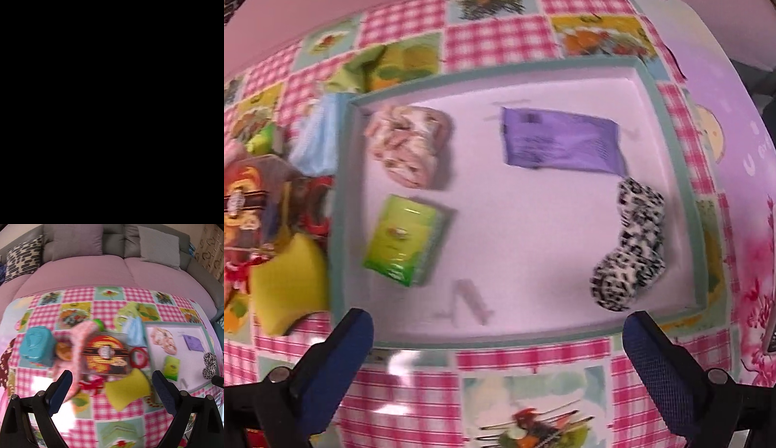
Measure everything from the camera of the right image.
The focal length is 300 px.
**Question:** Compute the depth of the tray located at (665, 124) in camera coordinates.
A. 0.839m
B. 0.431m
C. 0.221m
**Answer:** C. 0.221m

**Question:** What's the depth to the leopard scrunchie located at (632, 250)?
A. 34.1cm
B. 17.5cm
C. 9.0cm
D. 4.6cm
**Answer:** B. 17.5cm

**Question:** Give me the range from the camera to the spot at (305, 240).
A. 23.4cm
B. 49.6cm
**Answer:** A. 23.4cm

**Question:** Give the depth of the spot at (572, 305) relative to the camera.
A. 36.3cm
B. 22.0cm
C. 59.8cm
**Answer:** B. 22.0cm

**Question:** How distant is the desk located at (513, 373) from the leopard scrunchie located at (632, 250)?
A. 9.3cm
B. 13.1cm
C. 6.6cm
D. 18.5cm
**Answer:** B. 13.1cm

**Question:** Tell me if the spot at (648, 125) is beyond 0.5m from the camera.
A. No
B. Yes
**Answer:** A. No

